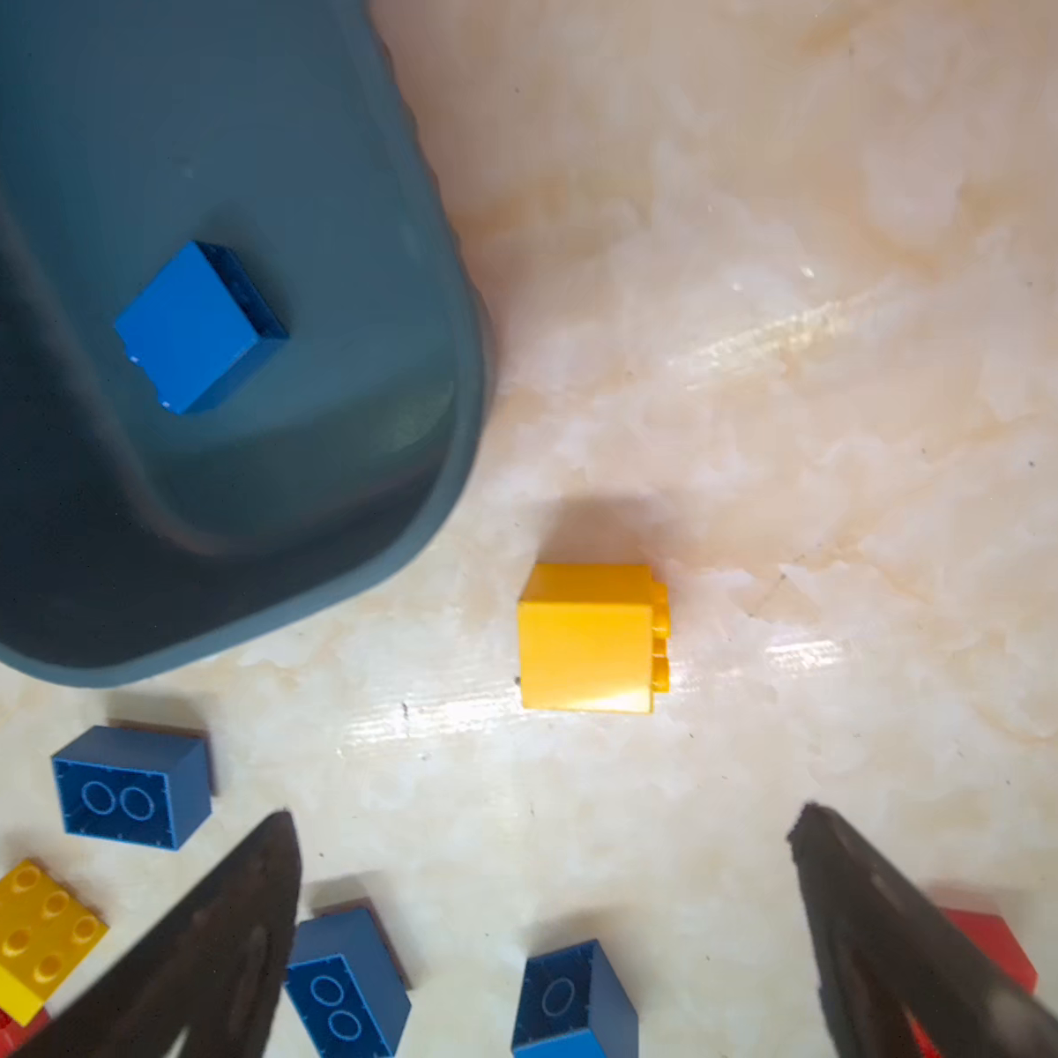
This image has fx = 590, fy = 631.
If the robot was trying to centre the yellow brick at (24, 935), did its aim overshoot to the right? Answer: yes
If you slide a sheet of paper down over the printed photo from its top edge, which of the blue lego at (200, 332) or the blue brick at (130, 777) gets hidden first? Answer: the blue lego
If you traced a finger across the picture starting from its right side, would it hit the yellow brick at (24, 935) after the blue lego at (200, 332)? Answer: yes
